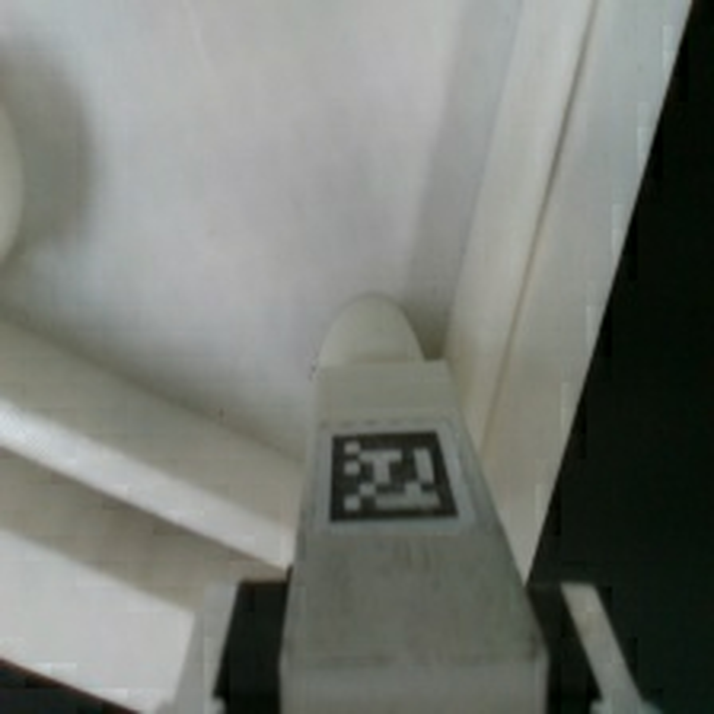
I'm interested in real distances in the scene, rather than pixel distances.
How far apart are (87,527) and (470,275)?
0.108 meters

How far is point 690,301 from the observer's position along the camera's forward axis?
16.1cm

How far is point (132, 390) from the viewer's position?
0.142m

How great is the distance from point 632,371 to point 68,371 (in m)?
0.168

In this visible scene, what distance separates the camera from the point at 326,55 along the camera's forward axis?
0.135 metres

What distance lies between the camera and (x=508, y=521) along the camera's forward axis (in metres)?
0.134

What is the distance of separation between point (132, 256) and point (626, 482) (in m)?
0.159

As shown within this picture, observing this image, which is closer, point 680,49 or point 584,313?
point 584,313

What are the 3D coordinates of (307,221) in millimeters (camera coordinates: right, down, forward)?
(-15, -21, 142)

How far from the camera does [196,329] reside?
14.3 cm

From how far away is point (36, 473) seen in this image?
129mm

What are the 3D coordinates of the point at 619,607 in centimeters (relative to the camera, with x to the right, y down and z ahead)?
(9.0, 5.0, 17.7)

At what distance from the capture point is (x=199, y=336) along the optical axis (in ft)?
0.470

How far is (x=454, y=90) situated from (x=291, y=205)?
0.160 feet

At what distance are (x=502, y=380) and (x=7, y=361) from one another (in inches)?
5.03

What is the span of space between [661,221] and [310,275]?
4.23 inches

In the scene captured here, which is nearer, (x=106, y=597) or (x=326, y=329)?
(x=106, y=597)

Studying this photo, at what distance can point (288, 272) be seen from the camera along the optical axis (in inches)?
5.64

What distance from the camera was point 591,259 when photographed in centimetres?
12.4

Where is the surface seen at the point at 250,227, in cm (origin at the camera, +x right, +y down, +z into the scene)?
(-3.1, -1.9, 14.0)
